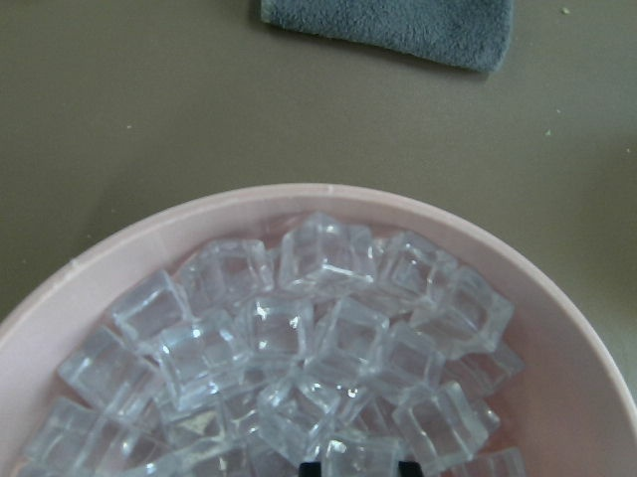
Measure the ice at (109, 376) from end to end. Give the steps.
Physical size ≈ 2.9 cm
Edges: (77, 349), (146, 406)
Apparent size = √((146 - 77)² + (406 - 349)²) = 89 px
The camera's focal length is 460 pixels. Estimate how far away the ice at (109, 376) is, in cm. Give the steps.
Depth = focal length · physical size / apparent size = 460 · 2.9 / 89 = 15.0 cm
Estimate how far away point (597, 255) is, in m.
0.241
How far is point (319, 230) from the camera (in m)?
0.143
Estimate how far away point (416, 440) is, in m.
0.164
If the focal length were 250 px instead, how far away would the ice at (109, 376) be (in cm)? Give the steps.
Depth = focal length · physical size / apparent size = 250 · 2.9 / 89 = 8.1 cm
